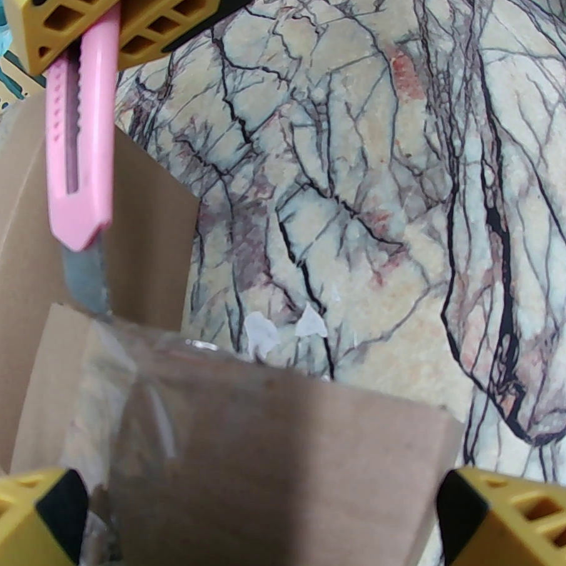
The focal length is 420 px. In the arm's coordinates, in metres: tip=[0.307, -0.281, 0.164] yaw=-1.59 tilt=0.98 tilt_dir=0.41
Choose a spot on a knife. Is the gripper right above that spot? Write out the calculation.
Knife: pixel (80, 159)
Where the gripper would land: (385, 457)
Gap right in the image ≈ -0.031 m
Gap up in the image ≈ 0.083 m
Image right, in the arm's axes = (cos(yaw), sin(yaw)) = (cos(-1.59), sin(-1.59)) = (-0.019, -1.000)
Image up, in the arm's axes = (-sin(yaw), cos(yaw)) = (1.000, -0.019)
Move = gap right · image right + gap up · image up = -0.031 · (-0.019, -1.000) + 0.083 · (1.000, -0.019) = (0.084, 0.029) m
Goal = tip + move = (0.307, -0.281) + (0.084, 0.029) = (0.391, -0.252) m
Distance to move = √(0.084² + 0.029²) = 0.089 m
Lined up (within 0.02 m)? 0.089 ≥ 0.02, so no
